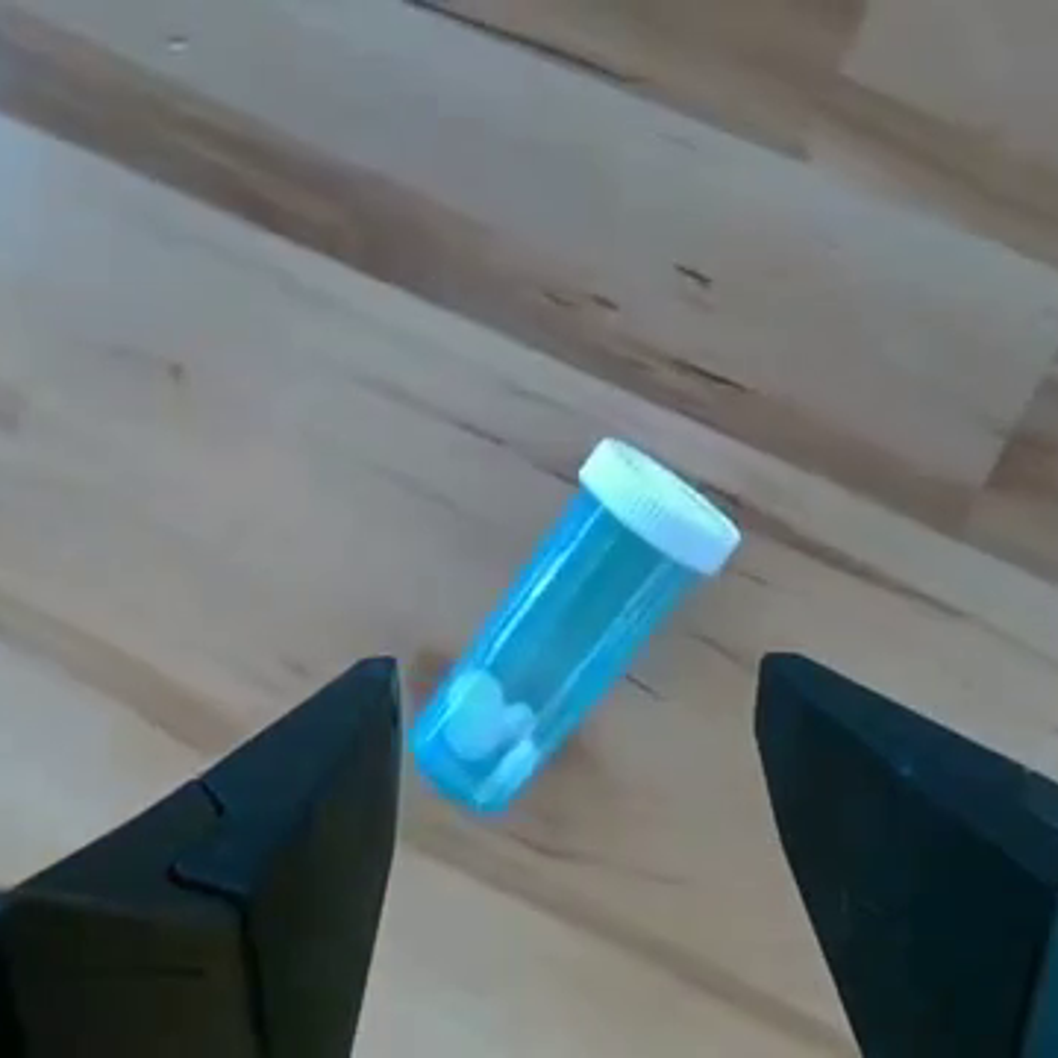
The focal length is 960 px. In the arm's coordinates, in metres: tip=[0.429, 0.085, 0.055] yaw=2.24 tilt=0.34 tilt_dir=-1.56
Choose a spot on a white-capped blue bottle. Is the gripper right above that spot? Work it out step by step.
White-capped blue bottle: pixel (639, 542)
Where the gripper would land: (645, 601)
Offset right in the image ~ -0.001 m
Offset up in the image ~ 0.010 m
Image right, in the arm's axes = (cos(yaw), sin(yaw)) = (cos(2.24), sin(2.24)) = (-0.620, 0.784)
Image up, in the arm's axes = (-sin(yaw), cos(yaw)) = (-0.784, -0.620)
Move = offset right * image right + offset up * image up = -0.001 * (-0.620, 0.784) + 0.010 * (-0.784, -0.620) = (-0.007, -0.007) m
Goal = tip + move = (0.429, 0.085) + (-0.007, -0.007) = (0.422, 0.078) m
Distance to move = sqrt((-0.007)**2 + (-0.007)**2) = 0.010 m
Lined up (within 0.02 m)? 0.010 < 0.02, so yes
